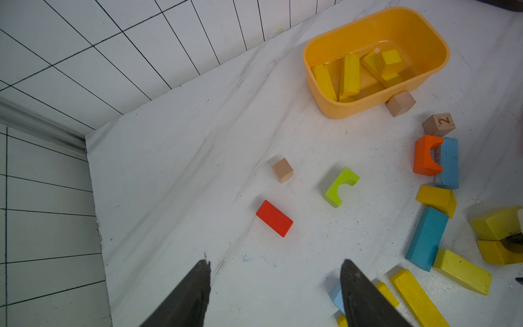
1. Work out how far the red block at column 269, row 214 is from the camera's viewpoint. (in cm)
Around 30.7 cm
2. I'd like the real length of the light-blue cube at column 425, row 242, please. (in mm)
Around 91 mm
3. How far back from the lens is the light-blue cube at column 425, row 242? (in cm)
Around 28.5 cm
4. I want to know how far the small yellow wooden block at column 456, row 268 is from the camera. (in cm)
Around 25.9 cm
